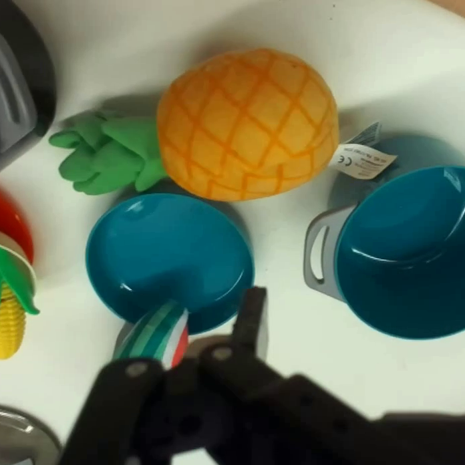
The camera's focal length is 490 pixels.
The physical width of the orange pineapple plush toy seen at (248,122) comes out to 9.4 cm.
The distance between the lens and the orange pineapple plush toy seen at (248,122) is 23.7 cm.
